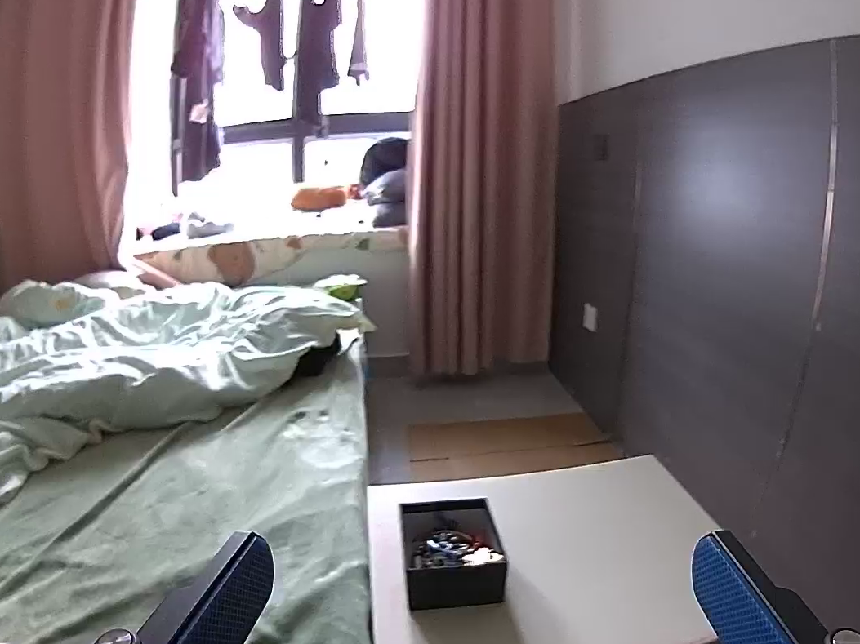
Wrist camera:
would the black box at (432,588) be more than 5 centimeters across yes
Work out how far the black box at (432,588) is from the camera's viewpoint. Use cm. It's about 46.1 centimeters away.
